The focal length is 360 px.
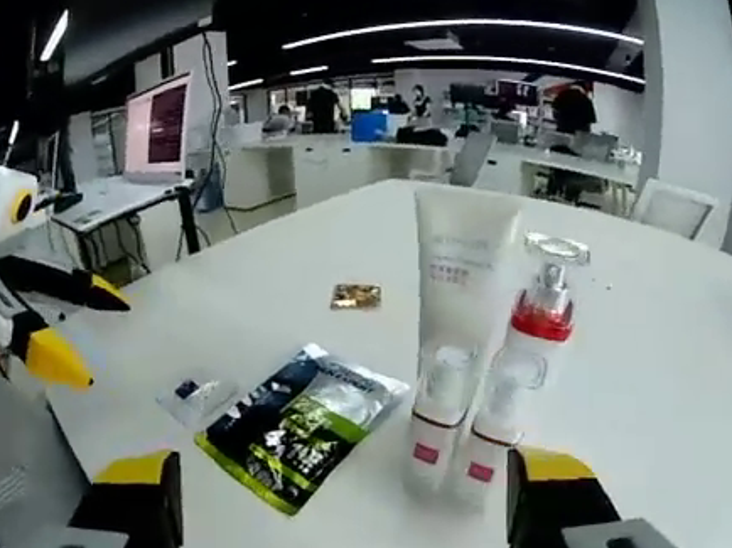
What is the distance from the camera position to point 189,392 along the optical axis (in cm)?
30.5

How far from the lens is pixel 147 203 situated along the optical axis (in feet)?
1.93

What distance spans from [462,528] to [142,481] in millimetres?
199

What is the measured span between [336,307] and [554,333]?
30.8cm

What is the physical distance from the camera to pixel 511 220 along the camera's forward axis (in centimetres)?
17.9

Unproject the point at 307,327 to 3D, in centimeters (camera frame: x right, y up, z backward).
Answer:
(-6.8, -6.3, -41.0)

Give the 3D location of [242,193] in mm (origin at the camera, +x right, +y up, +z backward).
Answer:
(-1330, 895, -3646)

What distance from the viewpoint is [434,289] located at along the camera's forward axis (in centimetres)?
20.9

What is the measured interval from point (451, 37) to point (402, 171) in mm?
3653

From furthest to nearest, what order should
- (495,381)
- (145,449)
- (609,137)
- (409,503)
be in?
(609,137) > (145,449) > (409,503) > (495,381)

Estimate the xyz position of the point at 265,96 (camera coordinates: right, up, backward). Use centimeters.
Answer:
(-153.7, 283.5, -500.6)

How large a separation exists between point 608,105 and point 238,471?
6.25m

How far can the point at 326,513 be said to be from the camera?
19.8cm

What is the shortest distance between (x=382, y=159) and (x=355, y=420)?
8.911 feet

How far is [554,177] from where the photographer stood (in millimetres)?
2928

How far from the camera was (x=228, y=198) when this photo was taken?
363.1 cm

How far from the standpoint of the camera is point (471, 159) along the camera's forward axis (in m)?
2.07

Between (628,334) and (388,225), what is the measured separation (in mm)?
527

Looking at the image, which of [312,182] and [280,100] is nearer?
[312,182]

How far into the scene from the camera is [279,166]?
3.80m

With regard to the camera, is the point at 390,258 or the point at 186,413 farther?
the point at 390,258

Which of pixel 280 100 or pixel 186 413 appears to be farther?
pixel 280 100

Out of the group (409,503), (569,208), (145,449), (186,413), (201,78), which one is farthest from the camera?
(201,78)
